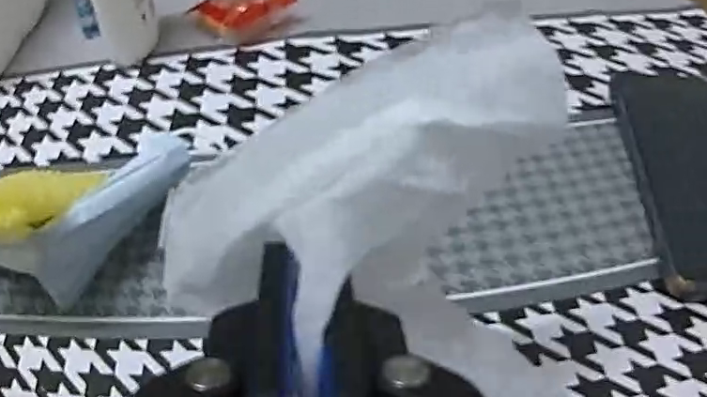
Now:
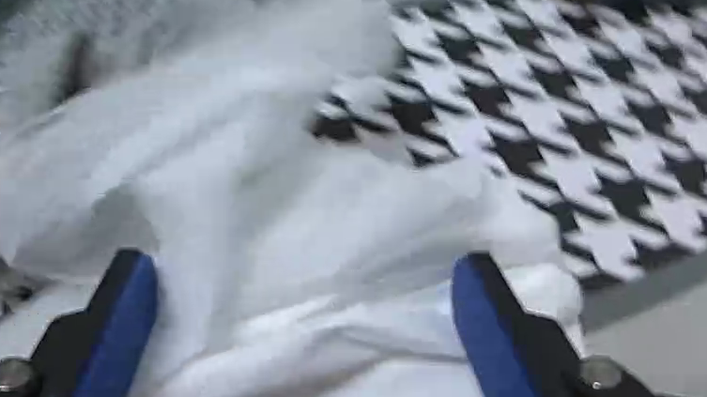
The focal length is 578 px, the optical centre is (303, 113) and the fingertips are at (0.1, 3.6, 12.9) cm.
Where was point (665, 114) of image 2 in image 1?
out of view
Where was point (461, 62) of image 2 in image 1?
[578, 358]
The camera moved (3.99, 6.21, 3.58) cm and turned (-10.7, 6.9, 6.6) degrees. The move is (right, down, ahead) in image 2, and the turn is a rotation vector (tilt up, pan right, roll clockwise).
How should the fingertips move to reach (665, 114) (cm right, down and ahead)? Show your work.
Same point in image 1: out of view, so can't triangulate
Depth ≈ 15.4 cm
Right of the camera ≈ 11.3 cm
Down from the camera ≈ 0.0 cm
Offset = (right, down, depth) - fingertips = (11.3, 0.0, 15.4) - (0.1, 3.6, 12.9) = (11.2, -3.6, 2.5) cm
Between the fingers? no
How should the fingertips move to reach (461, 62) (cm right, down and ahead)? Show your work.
Same point in image 1: (578, 358)
Lens distortion: too large to triangulate
Depth ≈ 17.9 cm
Right of the camera = (x - centre x) × depth / focal length = (461 - 303) × 17.9 / 578 = 4.9 cm
Down from the camera = (y - centre y) × depth / focal length = (62 - 113) × 17.9 / 578 = -1.6 cm
Offset = (right, down, depth) - fingertips = (4.9, -1.6, 17.9) - (0.1, 3.6, 12.9) = (4.8, -5.2, 5.0) cm
Between the fingers? no
